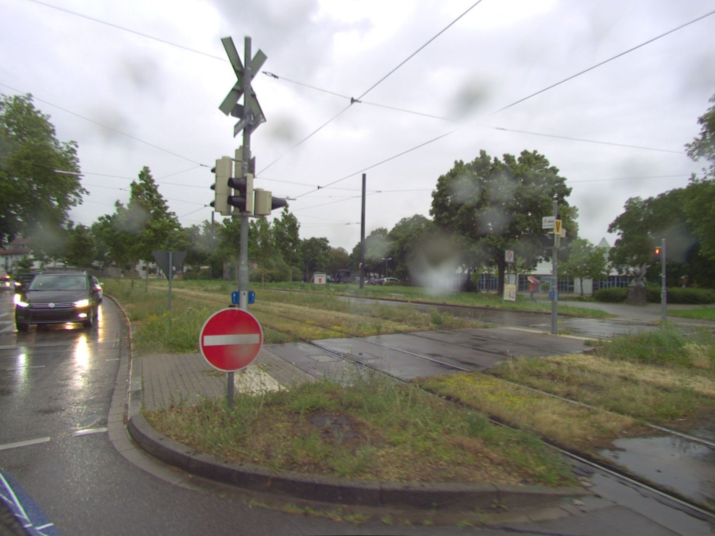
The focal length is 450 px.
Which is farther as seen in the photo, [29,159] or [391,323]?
[29,159]

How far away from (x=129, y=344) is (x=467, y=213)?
100ft

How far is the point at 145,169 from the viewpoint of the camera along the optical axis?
23063 millimetres

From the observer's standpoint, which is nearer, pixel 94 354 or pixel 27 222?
pixel 94 354

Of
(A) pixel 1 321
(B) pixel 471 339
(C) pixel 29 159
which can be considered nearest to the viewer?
(B) pixel 471 339

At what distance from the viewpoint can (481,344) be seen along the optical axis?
34.8 feet

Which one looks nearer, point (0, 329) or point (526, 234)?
point (0, 329)

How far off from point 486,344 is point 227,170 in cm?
699

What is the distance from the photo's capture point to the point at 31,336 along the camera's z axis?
11.7 meters

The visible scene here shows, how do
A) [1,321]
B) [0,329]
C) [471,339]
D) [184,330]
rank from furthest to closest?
[1,321] > [0,329] > [471,339] > [184,330]

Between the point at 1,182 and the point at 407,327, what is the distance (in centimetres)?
3920

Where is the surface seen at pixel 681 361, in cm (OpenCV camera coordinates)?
(602, 169, 823)

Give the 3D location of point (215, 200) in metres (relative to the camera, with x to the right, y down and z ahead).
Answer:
(-2.19, -1.01, 6.90)

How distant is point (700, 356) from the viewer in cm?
775

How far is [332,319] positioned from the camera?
51.7 feet

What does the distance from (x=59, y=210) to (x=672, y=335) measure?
48577mm

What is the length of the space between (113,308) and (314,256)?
57.4 m

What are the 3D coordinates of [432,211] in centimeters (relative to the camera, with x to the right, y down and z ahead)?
(684, -497, 4046)

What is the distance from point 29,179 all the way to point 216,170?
3739 cm

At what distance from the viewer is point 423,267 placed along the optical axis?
5785 cm

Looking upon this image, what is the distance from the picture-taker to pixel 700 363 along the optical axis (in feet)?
25.5

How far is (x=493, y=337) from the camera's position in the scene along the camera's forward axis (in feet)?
39.5

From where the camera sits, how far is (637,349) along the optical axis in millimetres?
9133
